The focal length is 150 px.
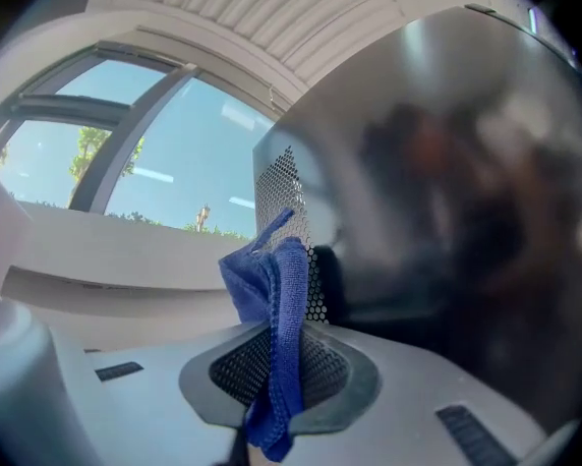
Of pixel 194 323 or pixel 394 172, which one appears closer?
pixel 394 172

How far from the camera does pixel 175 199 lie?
62.1 centimetres

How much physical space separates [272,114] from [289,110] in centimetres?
187.2

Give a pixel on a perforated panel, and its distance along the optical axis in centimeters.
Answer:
(294, 217), 13.3 centimeters

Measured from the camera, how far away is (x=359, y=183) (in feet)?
0.302

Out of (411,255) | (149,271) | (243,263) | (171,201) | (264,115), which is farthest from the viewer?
(264,115)

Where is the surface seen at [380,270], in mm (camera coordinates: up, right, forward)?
(-19, 48, 75)

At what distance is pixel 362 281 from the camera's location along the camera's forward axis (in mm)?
80

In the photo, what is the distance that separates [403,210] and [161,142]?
102.5cm

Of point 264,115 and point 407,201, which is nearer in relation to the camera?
point 407,201

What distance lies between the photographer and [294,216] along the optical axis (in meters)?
0.133

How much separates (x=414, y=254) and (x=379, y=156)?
0.203 ft

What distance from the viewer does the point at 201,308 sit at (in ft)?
0.683

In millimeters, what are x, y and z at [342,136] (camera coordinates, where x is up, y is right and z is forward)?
(73, 39, 106)

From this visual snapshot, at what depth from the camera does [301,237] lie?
0.386ft

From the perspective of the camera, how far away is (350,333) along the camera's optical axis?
7.7cm

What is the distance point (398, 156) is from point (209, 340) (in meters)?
0.149

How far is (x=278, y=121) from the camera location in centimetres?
17.6
